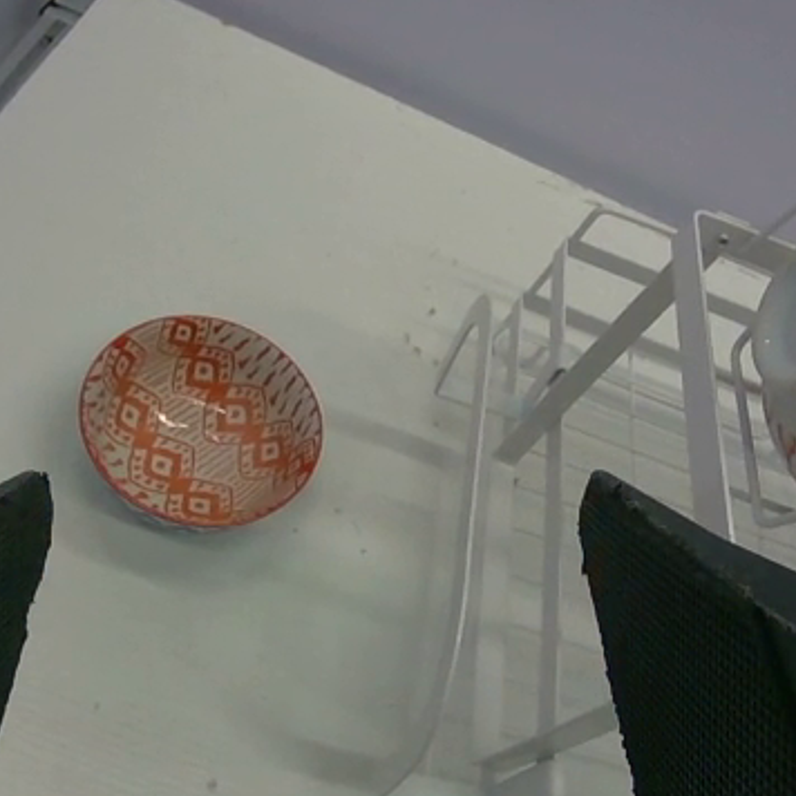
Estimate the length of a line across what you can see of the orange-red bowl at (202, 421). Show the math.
True span ~ 10.9 cm
Edges: (201, 316), (201, 528)
Apparent span = 528 - 316 = 212 px
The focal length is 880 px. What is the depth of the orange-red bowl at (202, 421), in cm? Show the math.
Distance = focal length * true span / apparent span = 880 * 10.9 / 212 = 45.2 cm
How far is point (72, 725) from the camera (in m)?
0.376
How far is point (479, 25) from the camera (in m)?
0.656
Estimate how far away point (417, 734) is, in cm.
42.3
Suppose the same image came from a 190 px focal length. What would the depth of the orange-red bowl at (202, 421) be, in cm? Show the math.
Distance = focal length * true span / apparent span = 190 * 10.9 / 212 = 9.8 cm
